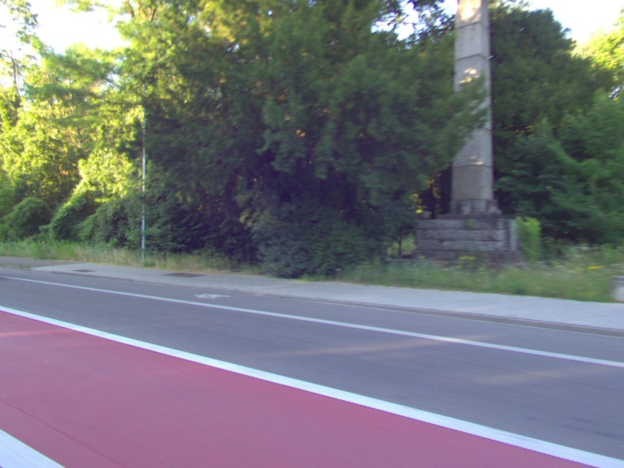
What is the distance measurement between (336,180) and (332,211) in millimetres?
1024

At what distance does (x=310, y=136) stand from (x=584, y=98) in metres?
12.5

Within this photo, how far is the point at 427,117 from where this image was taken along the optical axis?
1373cm

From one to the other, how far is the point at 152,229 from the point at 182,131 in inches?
337

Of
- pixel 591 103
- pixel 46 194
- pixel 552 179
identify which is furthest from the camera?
pixel 46 194

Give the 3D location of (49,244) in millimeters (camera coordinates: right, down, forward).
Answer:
(-15743, 643, 28309)

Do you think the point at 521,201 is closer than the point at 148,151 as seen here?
No

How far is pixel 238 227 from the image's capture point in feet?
65.5

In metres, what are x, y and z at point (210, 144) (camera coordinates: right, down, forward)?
(-3.26, -2.78, 15.61)

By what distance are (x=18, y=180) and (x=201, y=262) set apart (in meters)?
23.7

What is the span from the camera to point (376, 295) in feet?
40.4

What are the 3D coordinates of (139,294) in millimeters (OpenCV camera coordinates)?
(-4626, 1578, 12951)

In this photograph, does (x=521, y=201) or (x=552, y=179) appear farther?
(x=521, y=201)

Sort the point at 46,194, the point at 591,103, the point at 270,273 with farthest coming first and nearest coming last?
1. the point at 46,194
2. the point at 591,103
3. the point at 270,273

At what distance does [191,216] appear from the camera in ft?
67.6

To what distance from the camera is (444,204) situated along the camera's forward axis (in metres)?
23.5

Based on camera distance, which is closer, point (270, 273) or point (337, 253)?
point (337, 253)

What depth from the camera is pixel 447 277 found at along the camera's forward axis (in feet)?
46.0

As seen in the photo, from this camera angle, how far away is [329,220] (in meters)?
15.4

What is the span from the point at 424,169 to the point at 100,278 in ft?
39.1

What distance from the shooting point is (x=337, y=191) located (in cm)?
1615

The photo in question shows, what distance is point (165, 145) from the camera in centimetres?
1470

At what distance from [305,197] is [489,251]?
6.26m
